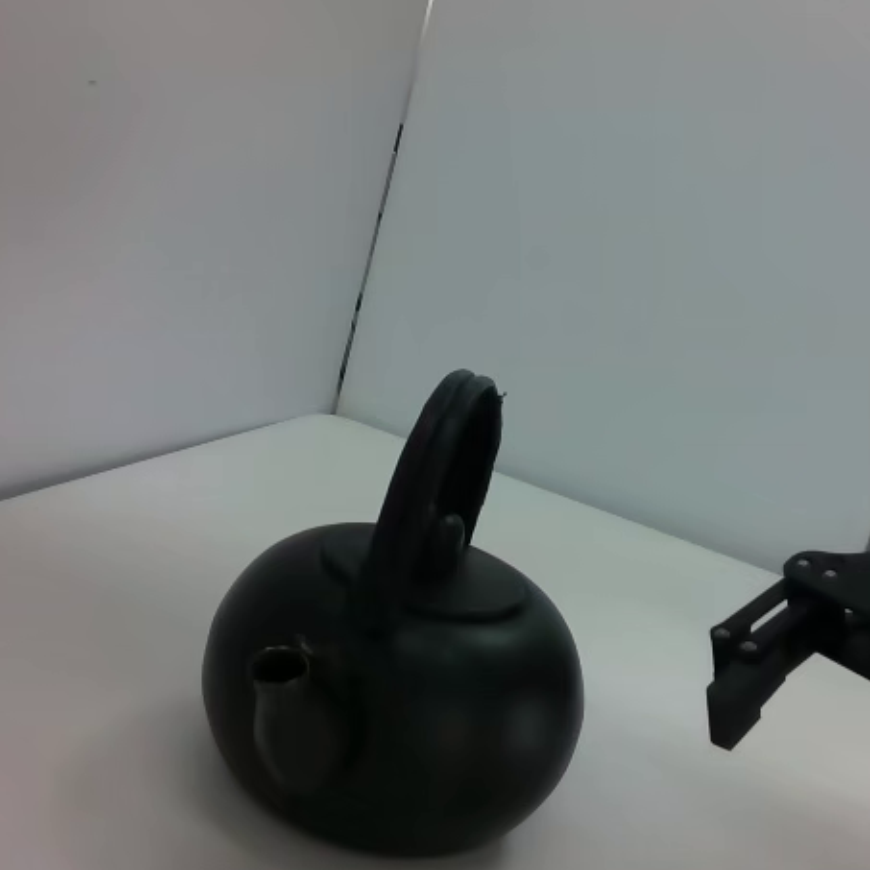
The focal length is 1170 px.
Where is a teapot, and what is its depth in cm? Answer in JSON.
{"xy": [392, 678], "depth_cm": 36.7}
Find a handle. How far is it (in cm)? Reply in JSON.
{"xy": [440, 483], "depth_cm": 37.6}
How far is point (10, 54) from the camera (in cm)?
51.4
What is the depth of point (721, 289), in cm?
79.2
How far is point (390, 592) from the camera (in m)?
0.37
